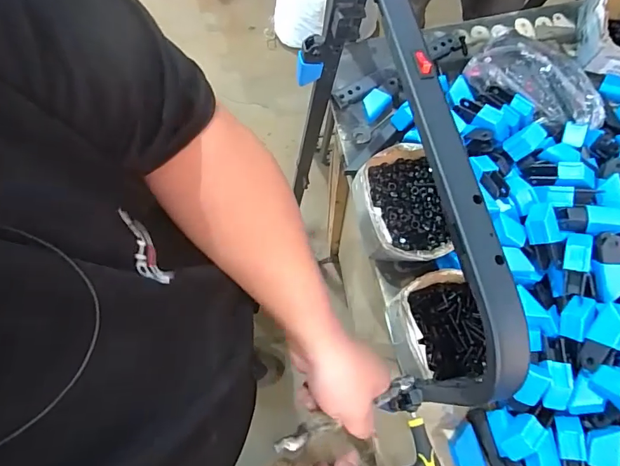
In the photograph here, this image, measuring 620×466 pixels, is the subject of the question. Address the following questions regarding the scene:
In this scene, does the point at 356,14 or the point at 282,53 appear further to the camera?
the point at 282,53

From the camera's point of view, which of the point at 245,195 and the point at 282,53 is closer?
the point at 245,195

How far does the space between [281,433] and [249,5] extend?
162.1 cm

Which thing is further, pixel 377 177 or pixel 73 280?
pixel 377 177

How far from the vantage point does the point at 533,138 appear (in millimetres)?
605

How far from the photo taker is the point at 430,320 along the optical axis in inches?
24.46

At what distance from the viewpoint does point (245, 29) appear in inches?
69.99

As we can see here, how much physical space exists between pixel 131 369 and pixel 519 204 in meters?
0.525

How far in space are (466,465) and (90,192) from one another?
56.2 centimetres

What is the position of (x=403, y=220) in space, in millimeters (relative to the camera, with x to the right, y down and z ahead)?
(140, -18, 638)

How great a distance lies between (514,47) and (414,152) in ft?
0.863

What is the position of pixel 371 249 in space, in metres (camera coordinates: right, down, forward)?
(0.092, 0.024, 0.642)

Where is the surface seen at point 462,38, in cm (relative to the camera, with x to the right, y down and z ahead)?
(28.1, -35.7, 77.2)

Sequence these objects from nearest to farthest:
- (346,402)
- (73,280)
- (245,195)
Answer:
(73,280) → (245,195) → (346,402)

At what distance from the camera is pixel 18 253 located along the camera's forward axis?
18.3cm

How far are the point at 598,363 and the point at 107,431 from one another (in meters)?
0.542

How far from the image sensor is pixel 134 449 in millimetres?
251

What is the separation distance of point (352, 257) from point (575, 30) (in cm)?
62.7

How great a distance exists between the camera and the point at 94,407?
23.6 centimetres

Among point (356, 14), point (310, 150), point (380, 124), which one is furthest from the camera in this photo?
point (310, 150)

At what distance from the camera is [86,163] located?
22.8cm

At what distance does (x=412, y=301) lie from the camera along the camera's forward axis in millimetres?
622

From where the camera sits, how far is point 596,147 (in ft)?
2.129
